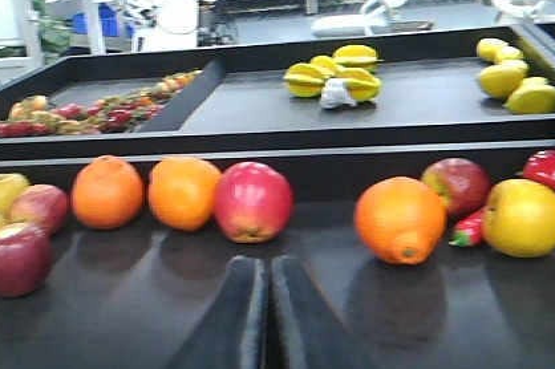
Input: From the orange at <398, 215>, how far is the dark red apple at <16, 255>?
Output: 0.401 meters
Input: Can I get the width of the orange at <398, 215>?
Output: 0.094 meters
